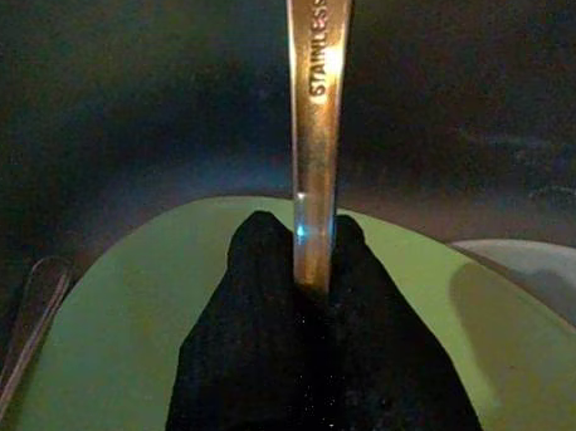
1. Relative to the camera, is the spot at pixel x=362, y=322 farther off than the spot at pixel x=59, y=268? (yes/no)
no
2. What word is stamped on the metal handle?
STAINLESS
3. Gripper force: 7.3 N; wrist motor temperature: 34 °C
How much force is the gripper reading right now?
The gripper force reads 7.3 N.
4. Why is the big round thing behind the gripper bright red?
It isn't red; it's light green.
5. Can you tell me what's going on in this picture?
A black gripper is holding a shiny metal utensil handle upright over a plate-like round item, with another metal handle off to the left and a pale dish edge on the right.
